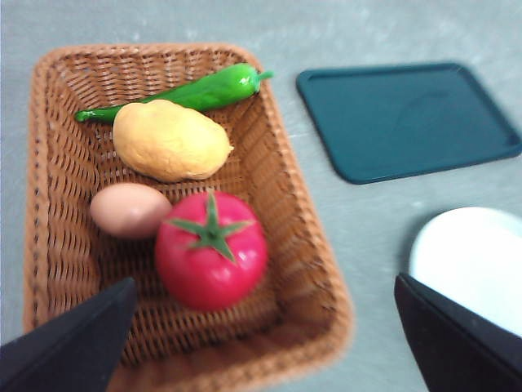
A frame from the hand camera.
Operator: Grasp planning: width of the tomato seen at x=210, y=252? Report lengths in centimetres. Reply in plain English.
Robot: Side to side, the width of the tomato seen at x=210, y=252 is about 7.6 centimetres.
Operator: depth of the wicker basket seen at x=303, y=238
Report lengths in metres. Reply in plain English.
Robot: In this image, the depth of the wicker basket seen at x=303, y=238 is roughly 0.281 metres.
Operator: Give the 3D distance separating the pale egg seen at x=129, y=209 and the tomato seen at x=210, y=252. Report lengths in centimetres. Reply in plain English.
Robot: The straight-line distance between the pale egg seen at x=129, y=209 and the tomato seen at x=210, y=252 is 8.1 centimetres.
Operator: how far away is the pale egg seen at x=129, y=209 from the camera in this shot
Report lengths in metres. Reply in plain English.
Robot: Measured from the camera, the pale egg seen at x=129, y=209 is 0.274 metres away.
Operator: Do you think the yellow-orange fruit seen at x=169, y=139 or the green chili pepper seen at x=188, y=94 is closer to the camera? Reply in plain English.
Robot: Looking at the yellow-orange fruit seen at x=169, y=139 and the green chili pepper seen at x=188, y=94, the camera sits closer to the yellow-orange fruit.
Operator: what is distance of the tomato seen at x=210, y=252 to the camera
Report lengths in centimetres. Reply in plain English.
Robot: The estimated depth of the tomato seen at x=210, y=252 from the camera is 23.5 centimetres.
